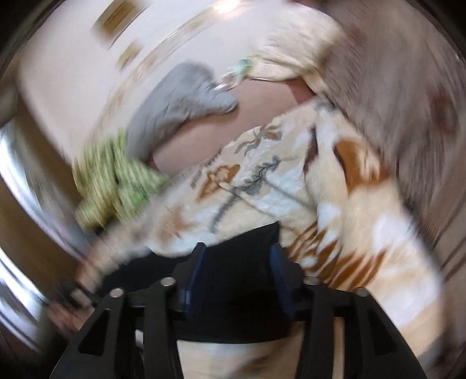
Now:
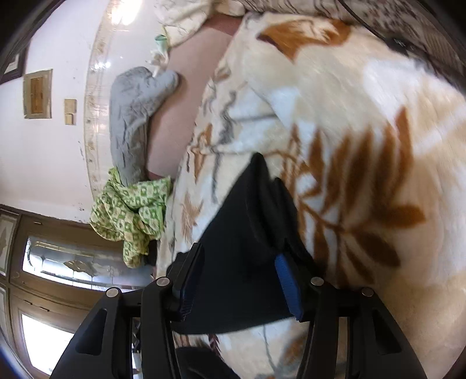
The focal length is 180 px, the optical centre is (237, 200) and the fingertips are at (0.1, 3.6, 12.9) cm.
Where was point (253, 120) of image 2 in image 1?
[284, 195]
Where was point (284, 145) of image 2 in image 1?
[301, 229]
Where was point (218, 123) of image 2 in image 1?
[248, 172]
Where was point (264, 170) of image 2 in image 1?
[277, 236]
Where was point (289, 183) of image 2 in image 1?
[292, 255]
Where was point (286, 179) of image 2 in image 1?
[291, 251]
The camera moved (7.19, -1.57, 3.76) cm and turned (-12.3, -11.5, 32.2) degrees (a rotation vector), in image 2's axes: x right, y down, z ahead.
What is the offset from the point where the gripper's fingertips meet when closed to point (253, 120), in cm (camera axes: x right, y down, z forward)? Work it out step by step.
In image 1: (284, 195)
Lens distortion: small
Corrected for the turn = (284, 195) rotated by (12.3, 11.5, -32.2) degrees = (304, 117)
Disparity in x = 304 - 253 = 51 px
Pixels from centre = 304 - 237 = 67 px
Depth = (focal length * move right - pixels from centre * move ahead) / disparity = (180 * 7.19 - 67 * 3.76) / 51 = (1294.2 - 251.92) / 51 = 1042.28 / 51 = 20.4 cm
Right of the camera ≈ 2.0 cm
Down from the camera ≈ -9.8 cm
Offset = (right, down, depth) - fingertips = (2.0, -9.8, 20.4) - (0.1, 3.6, 12.9) = (1.9, -13.4, 7.5) cm
Between the fingers? no
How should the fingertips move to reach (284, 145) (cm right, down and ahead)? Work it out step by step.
In image 1: (301, 229)
Lens distortion: small
Corrected for the turn = (301, 229) rotated by (12.3, 11.5, -32.2) degrees = (340, 139)
Disparity in x = 340 - 284 = 56 px
Pixels from centre = 340 - 237 = 103 px
Depth = (focal length * move right - pixels from centre * move ahead) / disparity = (180 * 7.19 - 103 * 3.76) / 56 = (1294.2 - 387.28) / 56 = 906.92 / 56 = 16.2 cm
Right of the camera ≈ 4.5 cm
Down from the camera ≈ -5.2 cm
Offset = (right, down, depth) - fingertips = (4.5, -5.2, 16.2) - (0.1, 3.6, 12.9) = (4.4, -8.8, 3.3) cm
Between the fingers? no
